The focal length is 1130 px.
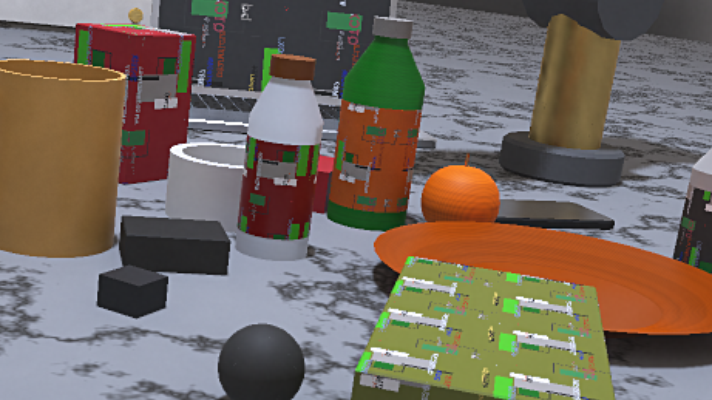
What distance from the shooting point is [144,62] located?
90.9cm

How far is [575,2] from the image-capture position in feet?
3.796

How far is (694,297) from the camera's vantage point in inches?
30.03

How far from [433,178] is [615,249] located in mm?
145

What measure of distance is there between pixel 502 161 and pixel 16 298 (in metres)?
0.708

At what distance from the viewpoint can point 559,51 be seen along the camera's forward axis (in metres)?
1.186

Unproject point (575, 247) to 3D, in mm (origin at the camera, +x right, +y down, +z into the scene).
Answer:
(161, 36, 847)

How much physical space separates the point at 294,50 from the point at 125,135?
570mm

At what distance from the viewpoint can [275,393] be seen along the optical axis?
491mm

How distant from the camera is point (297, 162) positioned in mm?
746

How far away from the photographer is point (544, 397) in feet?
1.297

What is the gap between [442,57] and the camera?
8.406 ft

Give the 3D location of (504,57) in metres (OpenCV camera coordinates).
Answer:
(0.355, -0.341, 2.780)

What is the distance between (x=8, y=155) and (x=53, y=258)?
0.229ft
